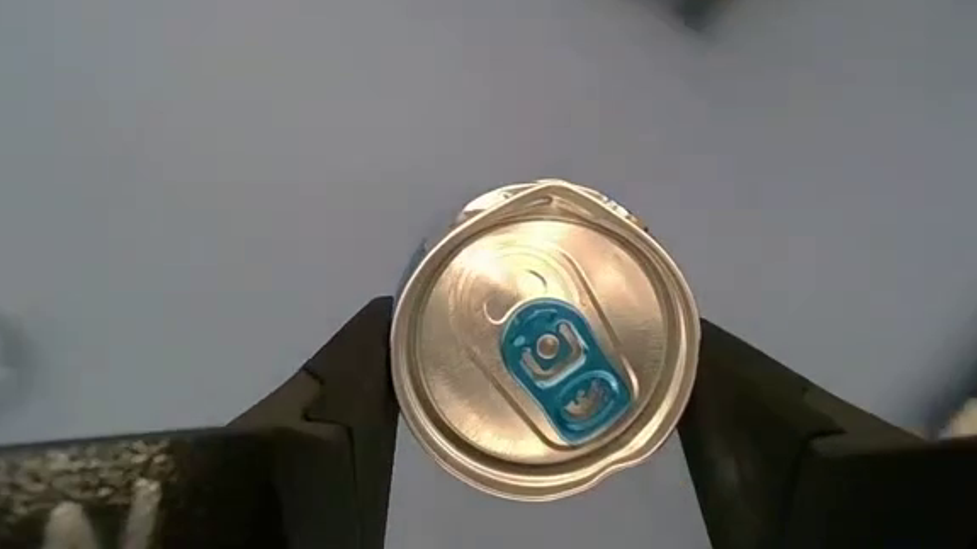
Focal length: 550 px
[request] Would a 3 cm slot accommodate the can seen at (547,322) widthwise? (yes/no)
[reply] No.
